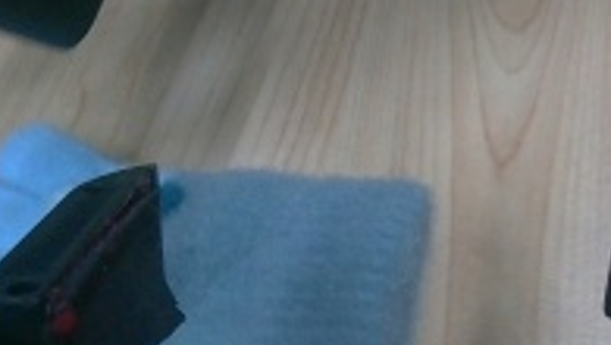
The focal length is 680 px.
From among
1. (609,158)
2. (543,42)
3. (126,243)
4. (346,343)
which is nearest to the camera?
(126,243)

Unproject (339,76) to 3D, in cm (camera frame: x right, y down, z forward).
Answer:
(1.0, -2.8, 20.0)

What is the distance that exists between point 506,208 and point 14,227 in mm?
121

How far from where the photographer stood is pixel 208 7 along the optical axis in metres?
0.23

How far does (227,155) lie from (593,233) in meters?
0.10

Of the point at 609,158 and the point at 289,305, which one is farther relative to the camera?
the point at 609,158

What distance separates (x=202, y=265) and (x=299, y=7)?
10.9cm

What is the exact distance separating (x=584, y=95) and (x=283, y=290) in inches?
4.02

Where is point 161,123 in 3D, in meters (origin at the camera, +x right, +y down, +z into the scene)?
(-0.042, -0.014, 0.204)

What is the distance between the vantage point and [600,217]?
0.522 ft

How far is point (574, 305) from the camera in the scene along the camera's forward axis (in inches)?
5.87

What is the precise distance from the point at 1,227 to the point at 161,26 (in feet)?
0.29

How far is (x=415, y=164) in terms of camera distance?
17.8 centimetres

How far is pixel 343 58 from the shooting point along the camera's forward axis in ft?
0.67

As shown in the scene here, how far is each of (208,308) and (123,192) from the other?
0.05 m

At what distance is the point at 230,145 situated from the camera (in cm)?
19.4

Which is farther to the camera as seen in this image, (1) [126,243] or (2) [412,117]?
(2) [412,117]

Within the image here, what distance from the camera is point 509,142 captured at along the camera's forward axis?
17.6 centimetres

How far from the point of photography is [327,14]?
21.4cm

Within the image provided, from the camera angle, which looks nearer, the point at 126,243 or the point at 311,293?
the point at 126,243

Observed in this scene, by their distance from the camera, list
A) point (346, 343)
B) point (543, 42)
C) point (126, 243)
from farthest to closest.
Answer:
point (543, 42) → point (346, 343) → point (126, 243)

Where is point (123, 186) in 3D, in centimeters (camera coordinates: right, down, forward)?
(-2.5, 0.2, 9.3)

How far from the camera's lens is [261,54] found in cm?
21.1
